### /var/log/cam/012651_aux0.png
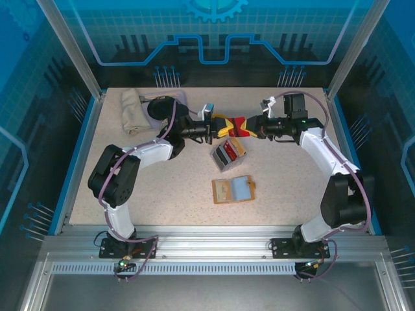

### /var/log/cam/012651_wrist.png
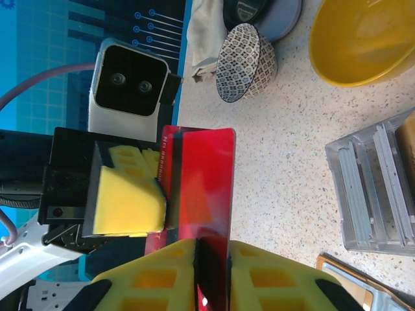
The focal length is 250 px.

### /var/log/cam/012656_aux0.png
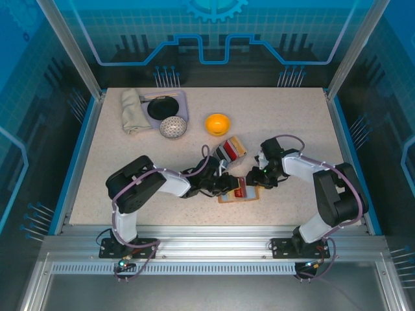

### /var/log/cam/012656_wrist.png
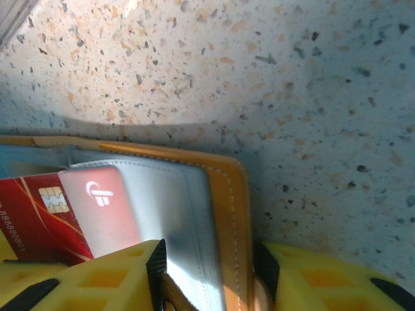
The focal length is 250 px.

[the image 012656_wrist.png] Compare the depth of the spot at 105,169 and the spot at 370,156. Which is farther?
The spot at 105,169.
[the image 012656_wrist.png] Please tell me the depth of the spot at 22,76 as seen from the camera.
Roughly 10.7 centimetres.
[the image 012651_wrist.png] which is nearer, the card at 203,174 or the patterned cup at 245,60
The card.
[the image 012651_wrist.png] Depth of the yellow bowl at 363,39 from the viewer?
Roughly 25.1 centimetres.
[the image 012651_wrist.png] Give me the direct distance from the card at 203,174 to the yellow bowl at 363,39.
Roughly 25.7 centimetres.
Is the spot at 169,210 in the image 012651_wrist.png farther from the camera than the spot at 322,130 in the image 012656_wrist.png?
Yes.
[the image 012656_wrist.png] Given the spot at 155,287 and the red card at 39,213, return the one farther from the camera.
The red card at 39,213.
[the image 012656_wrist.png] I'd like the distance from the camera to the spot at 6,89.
Roughly 11.5 centimetres.
